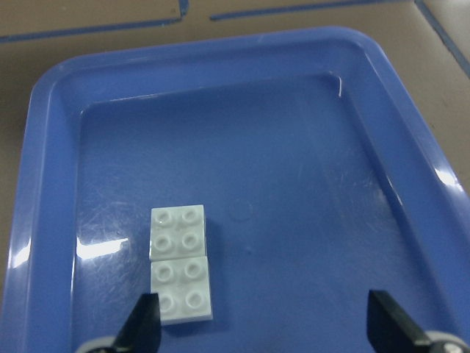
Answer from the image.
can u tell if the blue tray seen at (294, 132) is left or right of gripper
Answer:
Right
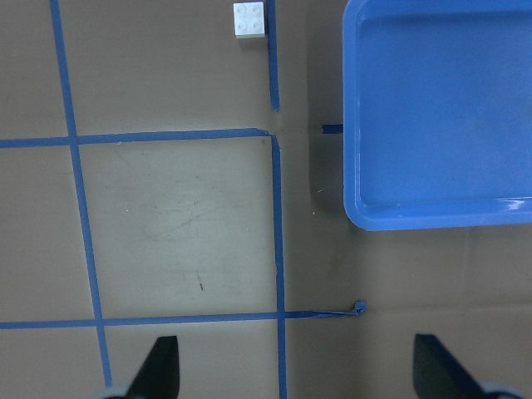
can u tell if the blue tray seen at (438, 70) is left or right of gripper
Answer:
Right
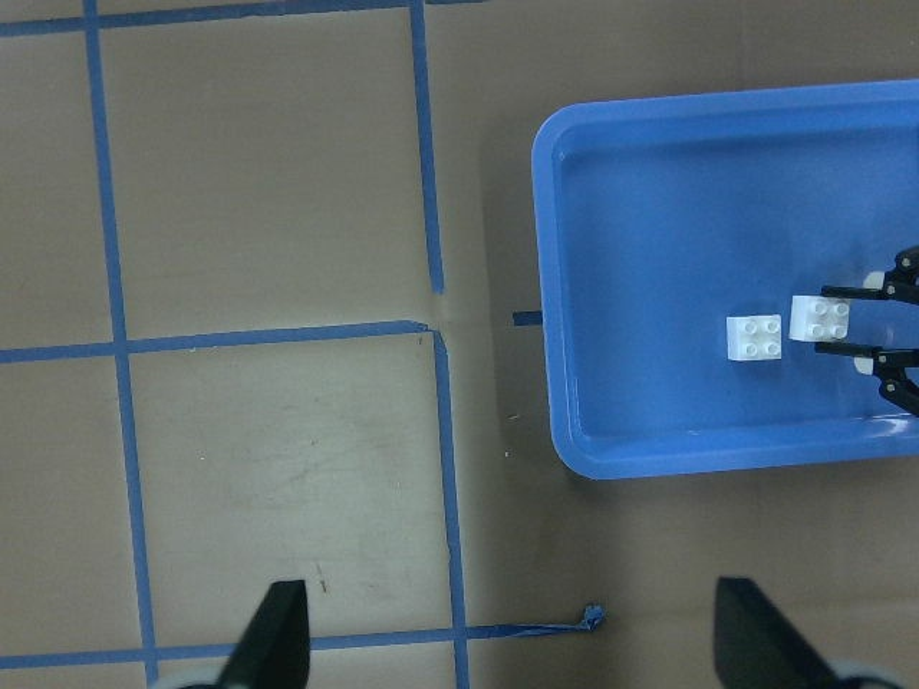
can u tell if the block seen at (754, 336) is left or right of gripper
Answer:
Right
